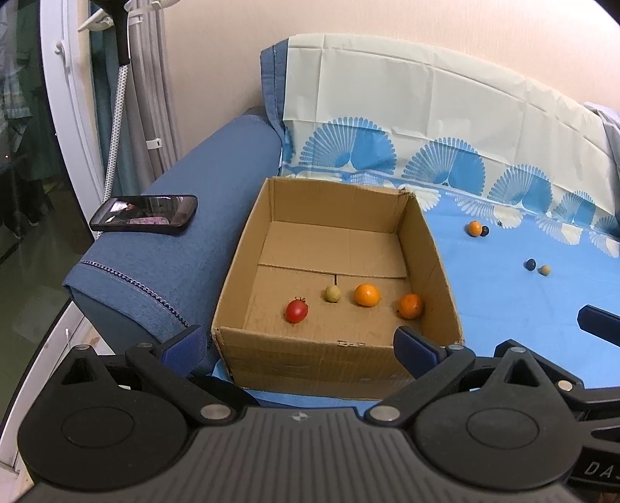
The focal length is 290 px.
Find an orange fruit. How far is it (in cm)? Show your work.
Position in the image: (367, 294)
Opposite edges: (354, 295), (380, 295)
Size in the image = 380 - 354 = 26 px
Physical size ≈ 4.1 cm
Distance from the camera = focal length * physical size / size in the image = 290 * 4.1 / 26 = 45.7 cm
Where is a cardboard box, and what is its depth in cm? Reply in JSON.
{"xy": [310, 235], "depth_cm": 56.9}
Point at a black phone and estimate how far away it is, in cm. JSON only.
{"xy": [130, 213], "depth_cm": 35.5}
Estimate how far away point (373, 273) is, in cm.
50.0
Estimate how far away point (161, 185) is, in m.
0.441
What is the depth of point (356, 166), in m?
0.787
